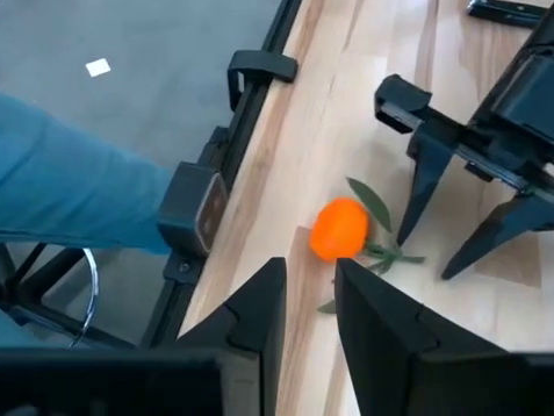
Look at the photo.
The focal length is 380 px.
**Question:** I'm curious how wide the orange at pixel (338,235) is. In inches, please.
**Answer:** 1.3in

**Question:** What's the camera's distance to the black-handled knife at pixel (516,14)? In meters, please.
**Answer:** 0.383m

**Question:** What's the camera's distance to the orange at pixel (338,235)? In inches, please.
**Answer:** 9.4in

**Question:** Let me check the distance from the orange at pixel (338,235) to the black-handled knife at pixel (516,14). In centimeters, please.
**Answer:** 33.3cm

